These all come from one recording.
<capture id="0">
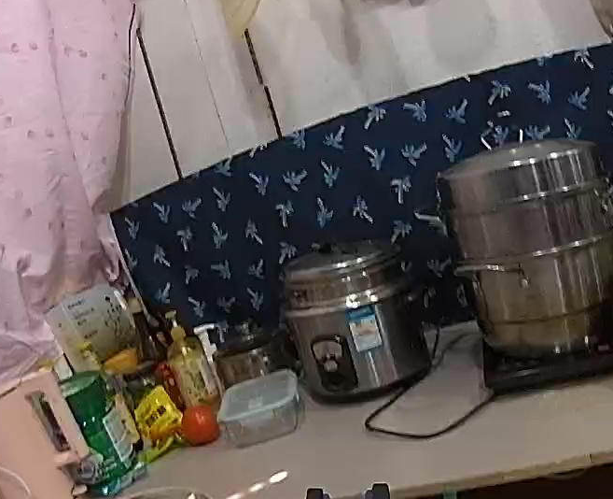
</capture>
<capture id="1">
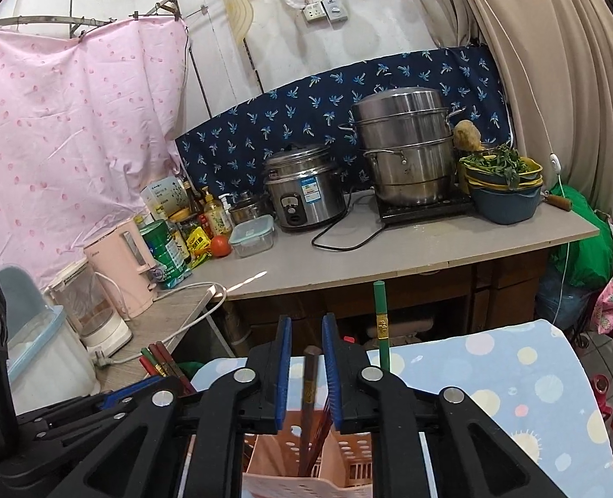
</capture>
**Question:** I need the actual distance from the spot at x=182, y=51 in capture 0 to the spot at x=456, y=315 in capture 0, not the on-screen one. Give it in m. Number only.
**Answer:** 0.95

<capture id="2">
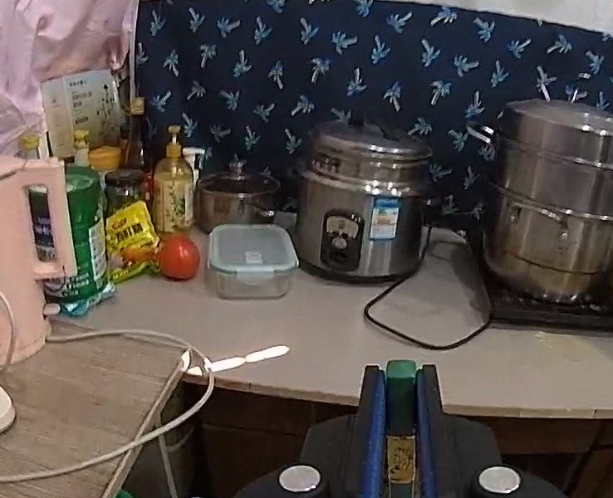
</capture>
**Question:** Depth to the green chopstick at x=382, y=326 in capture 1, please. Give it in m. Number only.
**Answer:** 0.16

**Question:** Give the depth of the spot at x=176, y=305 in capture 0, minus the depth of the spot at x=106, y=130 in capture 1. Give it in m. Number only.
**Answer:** 0.70

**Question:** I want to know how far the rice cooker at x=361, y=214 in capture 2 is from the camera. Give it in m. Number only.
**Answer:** 0.86

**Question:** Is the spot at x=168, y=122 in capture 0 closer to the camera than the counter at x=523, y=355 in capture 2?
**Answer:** nope

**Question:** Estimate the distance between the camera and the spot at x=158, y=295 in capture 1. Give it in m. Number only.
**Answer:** 0.71

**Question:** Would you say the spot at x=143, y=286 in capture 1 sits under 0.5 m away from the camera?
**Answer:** nope

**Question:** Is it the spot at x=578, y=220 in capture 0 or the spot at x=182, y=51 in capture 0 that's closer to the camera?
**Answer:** spot at x=578, y=220 in capture 0

